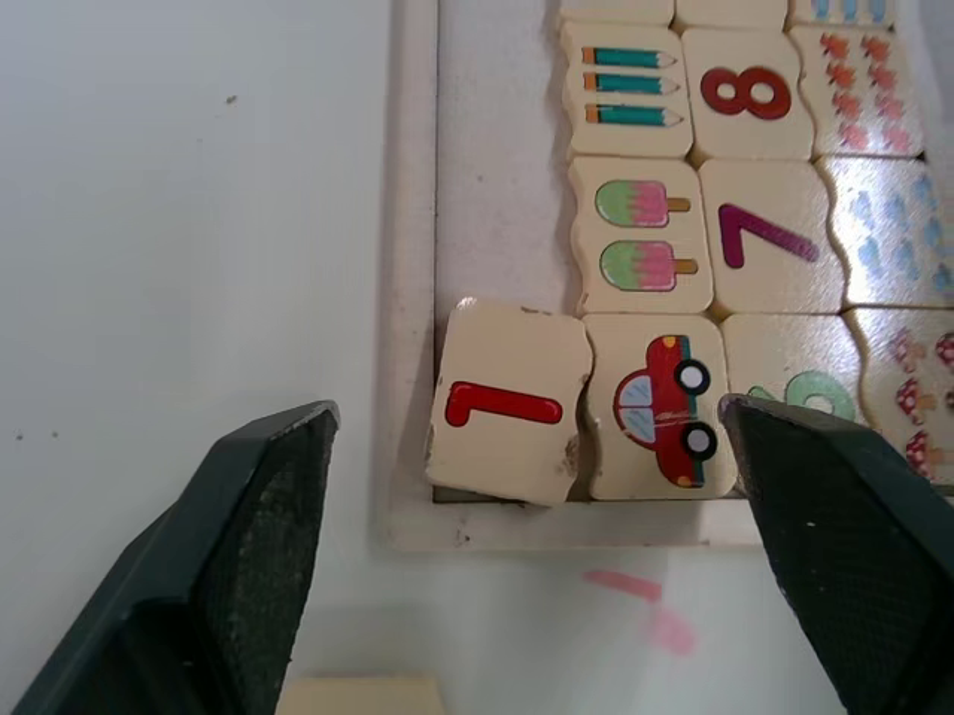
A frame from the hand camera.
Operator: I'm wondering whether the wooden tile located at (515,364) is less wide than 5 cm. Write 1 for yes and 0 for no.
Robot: 1
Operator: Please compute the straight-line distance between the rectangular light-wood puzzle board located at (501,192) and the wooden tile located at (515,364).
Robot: 3.8 cm.
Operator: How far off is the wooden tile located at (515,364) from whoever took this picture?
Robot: 10.9 cm.
